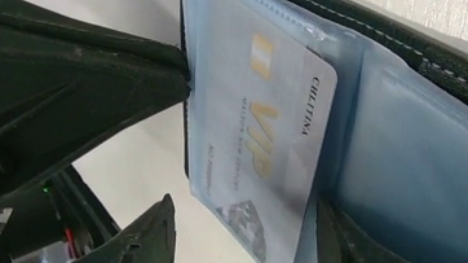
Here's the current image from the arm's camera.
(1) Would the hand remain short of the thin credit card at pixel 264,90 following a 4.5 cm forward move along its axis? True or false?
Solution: false
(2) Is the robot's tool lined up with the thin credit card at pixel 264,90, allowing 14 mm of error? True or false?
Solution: false
